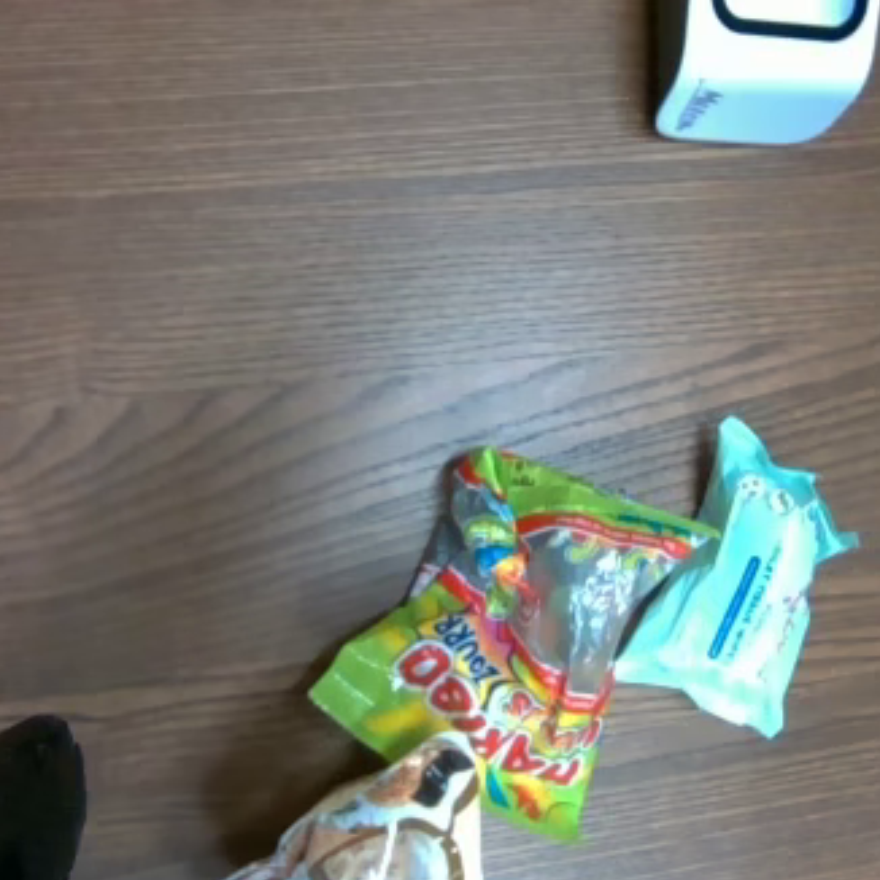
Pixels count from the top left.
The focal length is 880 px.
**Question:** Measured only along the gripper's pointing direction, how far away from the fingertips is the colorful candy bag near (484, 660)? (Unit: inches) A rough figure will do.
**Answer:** 9 in

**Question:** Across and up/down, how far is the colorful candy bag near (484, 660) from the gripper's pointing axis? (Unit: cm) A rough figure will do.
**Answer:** 2 cm left and 17 cm down

